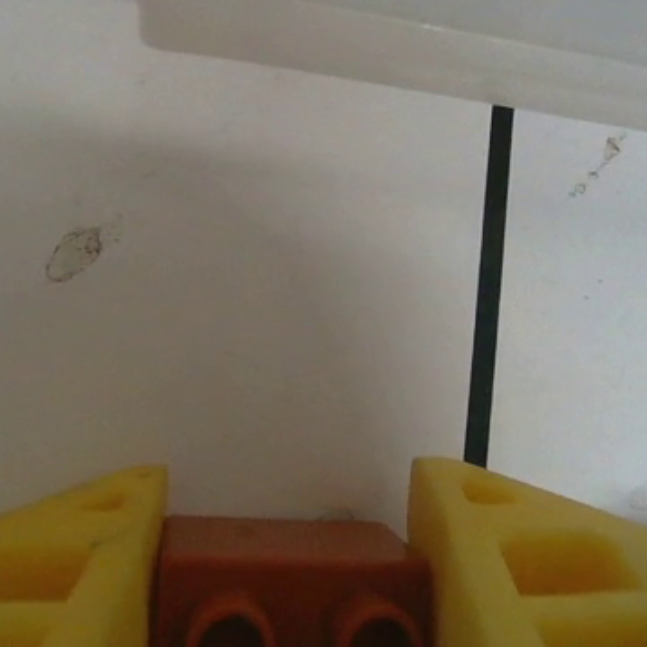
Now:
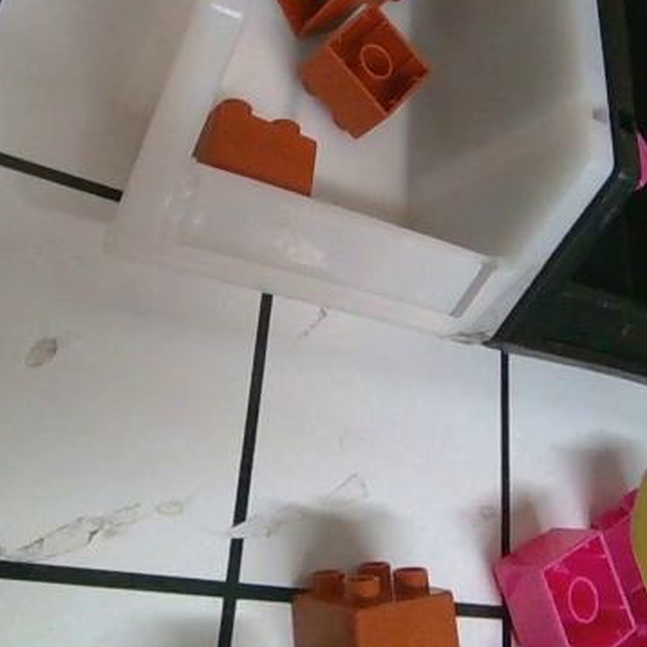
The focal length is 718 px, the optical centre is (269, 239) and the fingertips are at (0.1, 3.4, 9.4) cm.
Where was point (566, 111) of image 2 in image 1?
out of view
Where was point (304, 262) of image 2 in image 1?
[582, 22]
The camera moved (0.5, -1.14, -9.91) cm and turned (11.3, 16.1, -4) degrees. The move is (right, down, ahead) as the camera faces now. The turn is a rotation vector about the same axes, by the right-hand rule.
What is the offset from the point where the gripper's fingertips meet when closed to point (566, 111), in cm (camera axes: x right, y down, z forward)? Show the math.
Same point in image 1: out of view, so can't triangulate
Estimated depth: about 19.8 cm
Right of the camera = (x - centre x) * depth / focal length = (566 - 269) * 19.8 / 718 = 8.2 cm
Down from the camera = (y - centre y) * depth / focal length = (111 - 239) * 19.8 / 718 = -3.5 cm
From the fingertips = (right, down, depth) - fingertips = (8.2, -3.5, 19.8) - (0.1, 3.4, 9.4) = (8.1, -6.9, 10.4) cm
Between the fingers? no
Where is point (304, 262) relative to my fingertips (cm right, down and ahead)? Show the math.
Same point in image 1: (582, 22)
Lens distortion: small
Corrected for the turn = (582, 22) rotated by (-11.3, -16.1, 4) degrees = (364, 194)
Disparity in y = 194 - 262 = -68 px
Pixels from centre = 194 - 239 = -45 px
Depth = (focal length * move down - pixels from centre * move ahead) / disparity = (718 * (-1.14) - (-45) * (-9.91)) / (-68) = (-818.52 - 445.95) / (-68) = -1264.47 / (-68) = 18.6 cm
Right of the camera = (x - centre x) * depth / focal length = (304 - 269) * 18.6 / 718 = 0.9 cm
Down from the camera = (y - centre y) * depth / focal length = (262 - 239) * 18.6 / 718 = 0.6 cm
From the fingertips = (right, down, depth) - fingertips = (0.9, 0.6, 18.6) - (0.1, 3.4, 9.4) = (0.8, -2.8, 9.2) cm
Between the fingers? no
